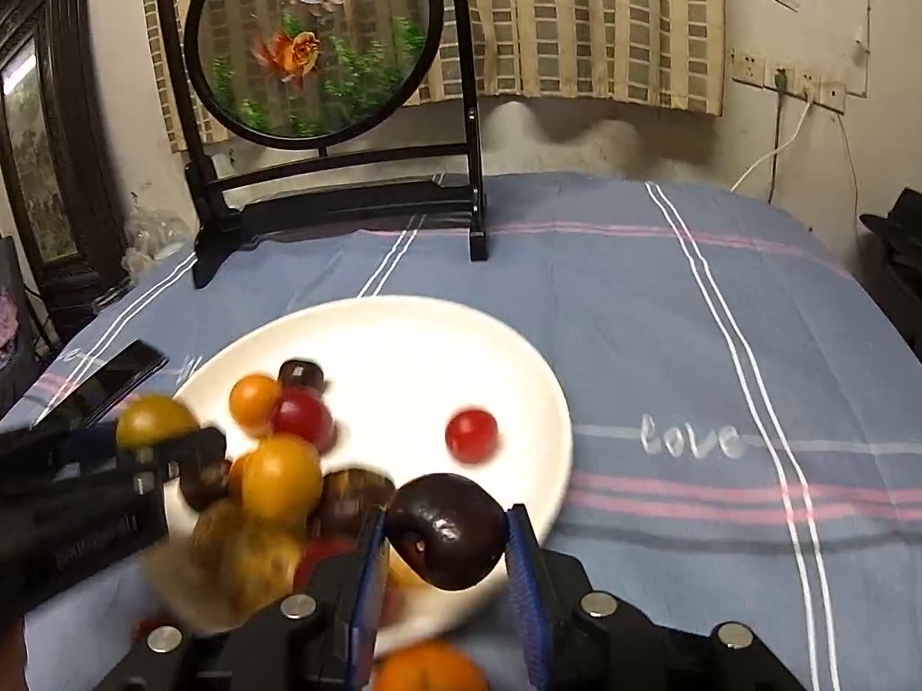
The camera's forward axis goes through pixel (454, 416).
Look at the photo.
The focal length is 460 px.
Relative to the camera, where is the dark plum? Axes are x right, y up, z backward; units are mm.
0, -30, -105
